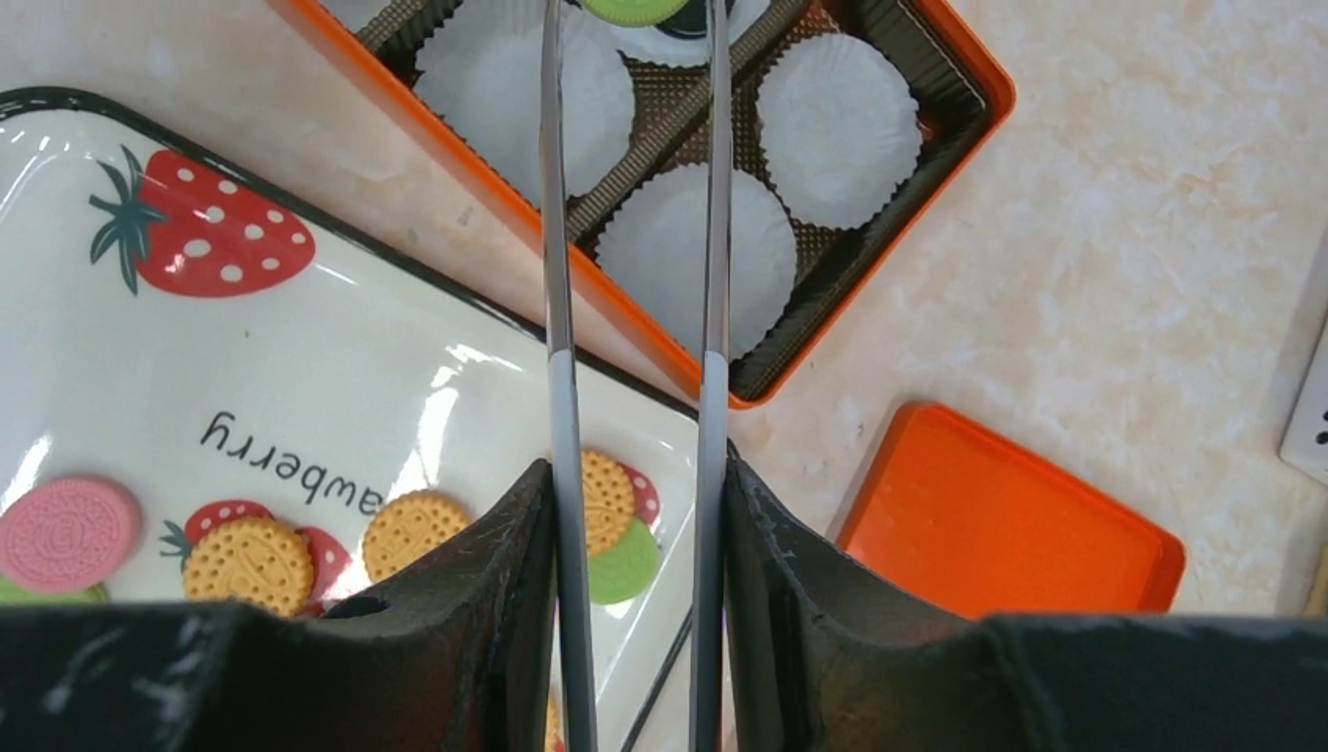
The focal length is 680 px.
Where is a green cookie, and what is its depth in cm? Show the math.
Pixel: (624, 567)
Edge pixels: (608, 550), (642, 591)
Span in the image = √((642 − 608)² + (591 − 550)²) = 53 px
Real span ≈ 2.6 cm
Depth = focal length × real span / span in the image = 680 × 2.6 / 53 = 33.4 cm
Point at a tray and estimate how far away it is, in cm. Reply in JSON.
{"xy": [334, 390], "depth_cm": 29.5}
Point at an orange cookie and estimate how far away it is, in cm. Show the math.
Pixel: (251, 564)
Edge pixels: (192, 552), (314, 574)
Span in the image = √((314 − 192)² + (574 − 552)²) = 124 px
Real span ≈ 4.8 cm
Depth = focal length × real span / span in the image = 680 × 4.8 / 124 = 26.3 cm
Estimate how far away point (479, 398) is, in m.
0.308
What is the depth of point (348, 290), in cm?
29.6
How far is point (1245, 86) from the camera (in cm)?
41.2
